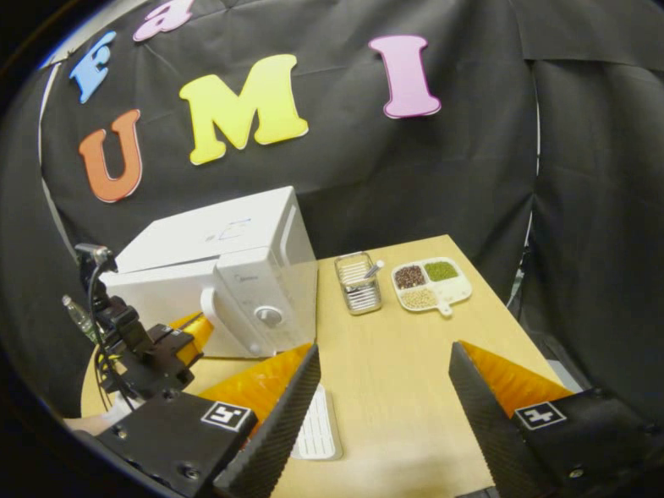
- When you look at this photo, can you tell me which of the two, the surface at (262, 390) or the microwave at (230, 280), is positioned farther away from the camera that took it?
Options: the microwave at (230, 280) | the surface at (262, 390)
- the microwave at (230, 280)
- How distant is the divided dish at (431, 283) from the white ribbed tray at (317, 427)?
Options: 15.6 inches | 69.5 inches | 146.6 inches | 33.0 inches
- 15.6 inches
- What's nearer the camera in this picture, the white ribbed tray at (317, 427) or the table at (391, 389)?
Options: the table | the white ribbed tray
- the white ribbed tray
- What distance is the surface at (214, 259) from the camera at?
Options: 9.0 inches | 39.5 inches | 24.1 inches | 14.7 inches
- 14.7 inches
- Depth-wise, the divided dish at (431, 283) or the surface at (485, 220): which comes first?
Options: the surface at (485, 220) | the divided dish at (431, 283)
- the divided dish at (431, 283)
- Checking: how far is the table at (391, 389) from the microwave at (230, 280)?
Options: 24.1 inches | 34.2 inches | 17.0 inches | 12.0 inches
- 12.0 inches
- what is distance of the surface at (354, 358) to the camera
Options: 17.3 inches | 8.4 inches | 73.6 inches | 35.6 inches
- 17.3 inches
